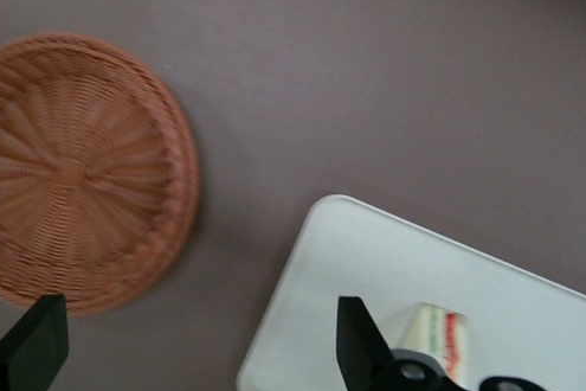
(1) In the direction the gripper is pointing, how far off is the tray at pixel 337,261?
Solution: 13.0in
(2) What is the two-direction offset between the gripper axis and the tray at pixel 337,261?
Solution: right: 4.8in / down: 4.8in
